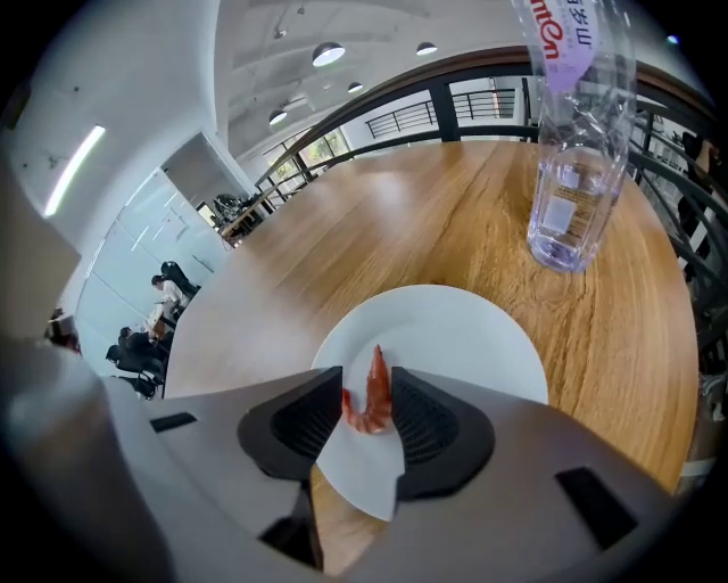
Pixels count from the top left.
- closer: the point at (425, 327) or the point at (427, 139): the point at (425, 327)
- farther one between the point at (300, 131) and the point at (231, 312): the point at (300, 131)
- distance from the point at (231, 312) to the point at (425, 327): 32.7 centimetres
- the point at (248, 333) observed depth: 20.4 centimetres
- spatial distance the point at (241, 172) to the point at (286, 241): 313.5 centimetres
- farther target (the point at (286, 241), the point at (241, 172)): the point at (241, 172)
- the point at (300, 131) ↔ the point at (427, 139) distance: 622.6 centimetres
